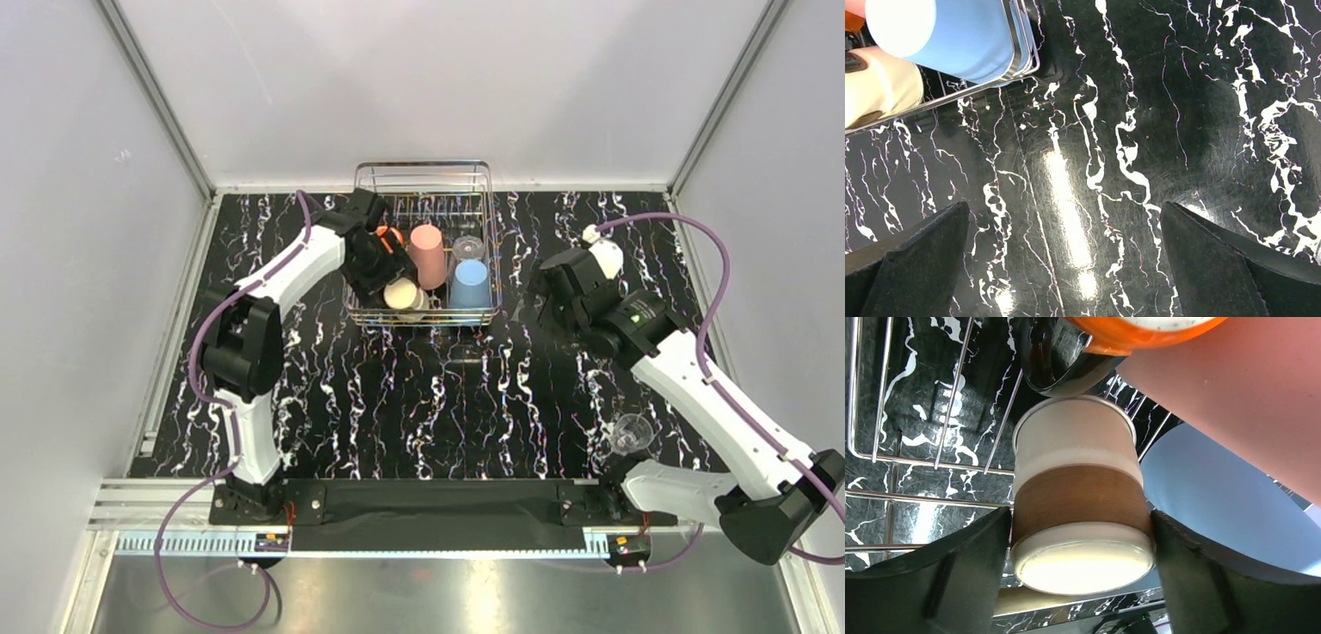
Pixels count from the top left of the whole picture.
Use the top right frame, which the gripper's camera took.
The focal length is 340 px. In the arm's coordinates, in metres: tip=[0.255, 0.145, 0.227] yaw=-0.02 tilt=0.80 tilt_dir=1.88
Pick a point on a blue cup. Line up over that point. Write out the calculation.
Blue cup: at (936, 17)
Spot straight below the gripper: (1132, 161)
Gap right in the picture ≈ -0.109 m
Gap up in the picture ≈ 0.110 m
Picture right, in the arm's axes = (cos(yaw), sin(yaw)) = (cos(-0.02), sin(-0.02)) = (1.000, -0.020)
Picture up, in the arm's axes = (-sin(yaw), cos(yaw)) = (0.020, 1.000)
Move = gap right × picture right + gap up × picture up = -0.109 × (1.000, -0.020) + 0.110 × (0.020, 1.000) = (-0.107, 0.112) m
Target = tip + move = (0.255, 0.145) + (-0.107, 0.112) = (0.148, 0.257) m
Distance to move = √((-0.107)² + 0.112²) = 0.155 m
Already lined up (within 0.02 m)? 0.155 ≥ 0.02, so no
